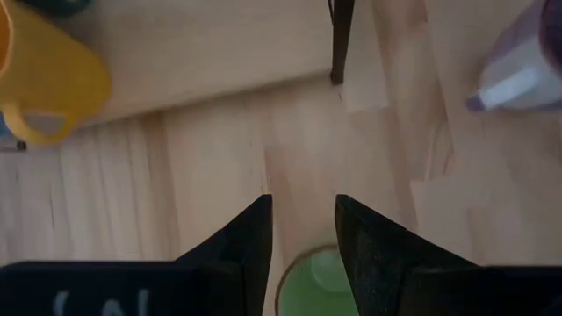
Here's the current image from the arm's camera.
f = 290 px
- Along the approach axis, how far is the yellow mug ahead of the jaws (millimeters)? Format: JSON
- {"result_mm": 139}
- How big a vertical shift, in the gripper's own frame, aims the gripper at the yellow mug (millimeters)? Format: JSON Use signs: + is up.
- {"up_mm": 36}
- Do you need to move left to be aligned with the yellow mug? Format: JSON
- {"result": true}
